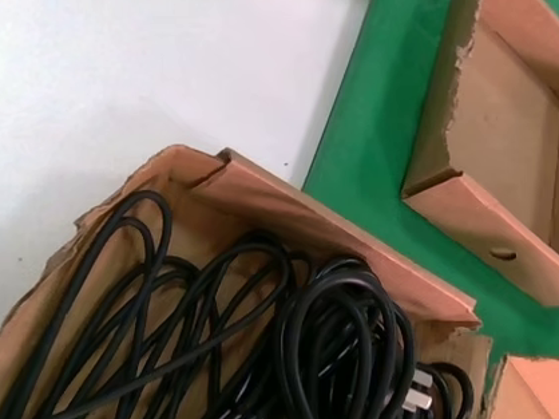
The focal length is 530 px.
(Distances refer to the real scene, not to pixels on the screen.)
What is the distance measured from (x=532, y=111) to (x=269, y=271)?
0.349 metres

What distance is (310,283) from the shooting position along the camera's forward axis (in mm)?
240

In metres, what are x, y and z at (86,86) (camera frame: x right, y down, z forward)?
(-0.100, -0.064, 0.286)

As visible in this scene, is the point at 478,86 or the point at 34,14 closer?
the point at 34,14

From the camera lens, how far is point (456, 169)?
32.6cm

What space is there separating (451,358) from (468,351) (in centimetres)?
1.2

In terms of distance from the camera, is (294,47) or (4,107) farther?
(294,47)

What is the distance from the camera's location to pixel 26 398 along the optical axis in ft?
0.656

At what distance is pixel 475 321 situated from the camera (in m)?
0.307

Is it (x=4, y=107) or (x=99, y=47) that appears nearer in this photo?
(x=4, y=107)

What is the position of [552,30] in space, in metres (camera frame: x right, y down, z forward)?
(0.255, -0.167, 0.475)

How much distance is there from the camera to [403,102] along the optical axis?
0.396 meters

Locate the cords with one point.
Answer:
(298,363)

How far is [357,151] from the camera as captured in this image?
1.177 ft

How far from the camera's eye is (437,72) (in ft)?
1.336

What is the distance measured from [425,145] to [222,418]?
232mm

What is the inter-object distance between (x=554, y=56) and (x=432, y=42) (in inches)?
5.94

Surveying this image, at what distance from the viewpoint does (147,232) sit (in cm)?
25.2
